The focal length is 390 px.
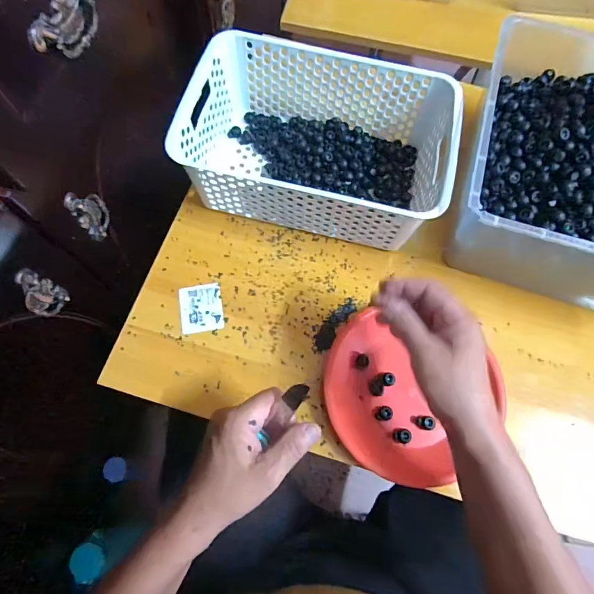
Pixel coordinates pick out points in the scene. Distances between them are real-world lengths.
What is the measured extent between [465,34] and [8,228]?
79.1 centimetres

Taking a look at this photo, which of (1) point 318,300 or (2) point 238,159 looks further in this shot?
(2) point 238,159

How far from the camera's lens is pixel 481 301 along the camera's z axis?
19.16 inches

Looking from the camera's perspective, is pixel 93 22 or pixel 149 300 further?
pixel 149 300

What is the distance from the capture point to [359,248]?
0.515 metres

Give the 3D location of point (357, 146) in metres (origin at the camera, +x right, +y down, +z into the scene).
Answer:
(0.083, -0.207, 0.536)

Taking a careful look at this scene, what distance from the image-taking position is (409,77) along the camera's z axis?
47.9 centimetres

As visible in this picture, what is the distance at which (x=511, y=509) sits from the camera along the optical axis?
0.965 ft

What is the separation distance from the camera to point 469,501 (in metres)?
0.323

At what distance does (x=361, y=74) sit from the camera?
1.607 ft

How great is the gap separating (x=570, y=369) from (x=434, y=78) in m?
0.384

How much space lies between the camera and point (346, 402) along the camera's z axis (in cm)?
43.0

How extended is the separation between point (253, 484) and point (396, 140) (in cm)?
48.0

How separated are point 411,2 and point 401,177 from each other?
42.3 centimetres

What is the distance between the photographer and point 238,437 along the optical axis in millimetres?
322

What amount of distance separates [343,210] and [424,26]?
21.14 inches

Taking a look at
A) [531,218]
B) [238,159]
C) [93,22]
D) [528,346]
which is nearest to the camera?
[93,22]

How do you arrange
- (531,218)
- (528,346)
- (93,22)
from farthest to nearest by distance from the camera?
(528,346)
(531,218)
(93,22)

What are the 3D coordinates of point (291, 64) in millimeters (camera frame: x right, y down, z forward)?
(-8, -298, 501)

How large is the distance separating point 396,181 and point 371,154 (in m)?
0.051

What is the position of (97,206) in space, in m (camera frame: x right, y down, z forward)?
(-0.249, -0.113, 0.487)

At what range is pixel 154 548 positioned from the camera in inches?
12.25

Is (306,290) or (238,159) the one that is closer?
(306,290)
